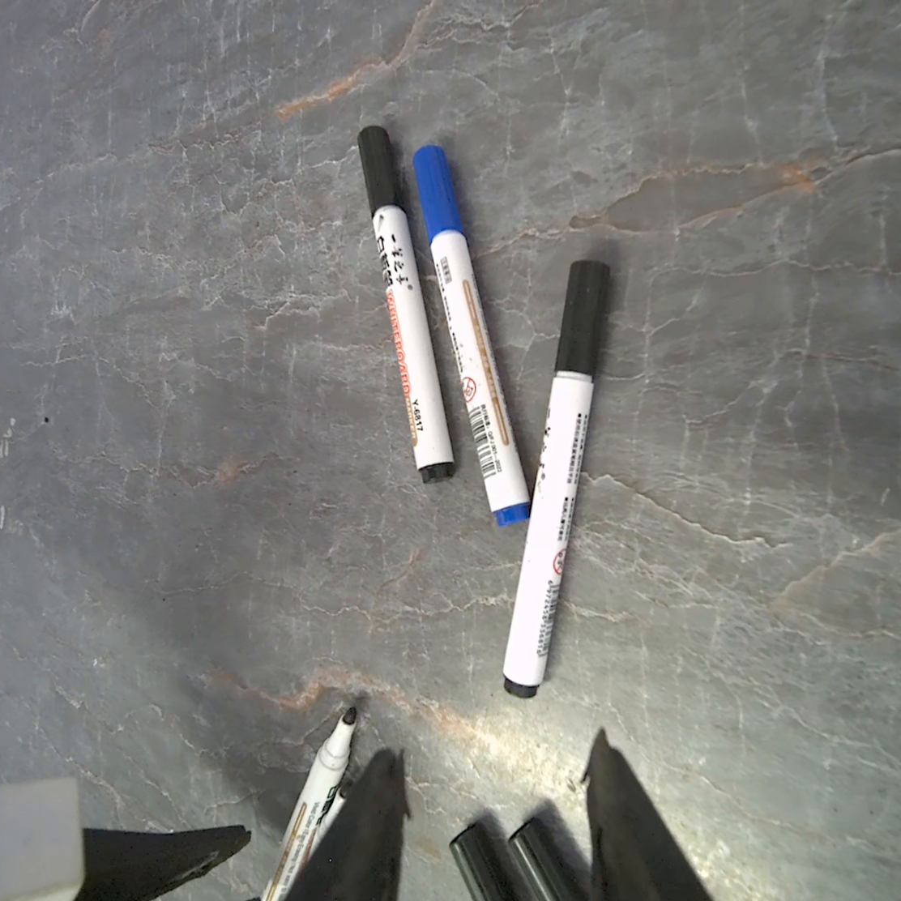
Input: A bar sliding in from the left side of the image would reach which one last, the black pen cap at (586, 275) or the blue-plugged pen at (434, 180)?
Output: The black pen cap
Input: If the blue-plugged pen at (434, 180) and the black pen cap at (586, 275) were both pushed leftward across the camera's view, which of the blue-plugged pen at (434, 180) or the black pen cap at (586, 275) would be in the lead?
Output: The blue-plugged pen
